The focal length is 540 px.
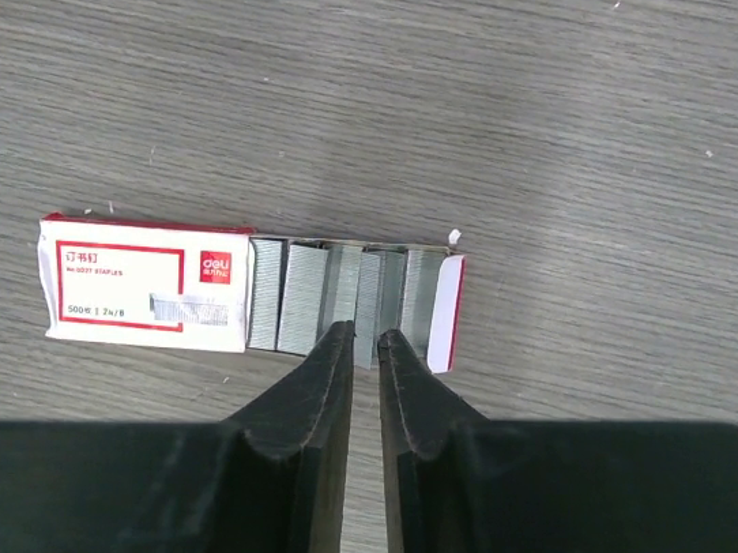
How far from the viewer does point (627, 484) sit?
32mm

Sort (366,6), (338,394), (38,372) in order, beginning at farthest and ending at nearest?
(38,372), (366,6), (338,394)

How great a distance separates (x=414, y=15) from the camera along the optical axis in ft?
0.530

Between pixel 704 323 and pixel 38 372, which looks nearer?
pixel 704 323

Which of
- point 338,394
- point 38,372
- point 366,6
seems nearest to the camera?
point 338,394

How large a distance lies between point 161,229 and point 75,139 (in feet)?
0.146

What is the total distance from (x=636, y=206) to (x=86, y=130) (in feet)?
0.587

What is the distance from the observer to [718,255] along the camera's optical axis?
16.6 cm

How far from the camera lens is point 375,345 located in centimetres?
17.5

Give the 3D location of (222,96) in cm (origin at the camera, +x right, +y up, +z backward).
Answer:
(-4.7, 5.8, -17.0)

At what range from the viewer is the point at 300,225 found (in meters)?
0.175

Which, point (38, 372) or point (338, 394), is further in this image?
point (38, 372)

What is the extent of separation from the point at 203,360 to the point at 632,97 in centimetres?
16.3

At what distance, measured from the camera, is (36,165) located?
0.584ft

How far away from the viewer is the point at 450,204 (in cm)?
17.0

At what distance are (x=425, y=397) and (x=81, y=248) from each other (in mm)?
131

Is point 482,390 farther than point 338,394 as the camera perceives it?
Yes

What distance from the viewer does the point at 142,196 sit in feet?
0.580

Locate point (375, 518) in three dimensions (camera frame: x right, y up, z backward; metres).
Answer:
(0.002, -0.086, -0.189)

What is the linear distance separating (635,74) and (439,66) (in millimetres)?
59

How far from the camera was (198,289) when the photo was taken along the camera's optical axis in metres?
0.168

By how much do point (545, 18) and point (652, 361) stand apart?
114mm

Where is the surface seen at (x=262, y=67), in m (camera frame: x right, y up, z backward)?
(-0.034, 0.066, -0.167)
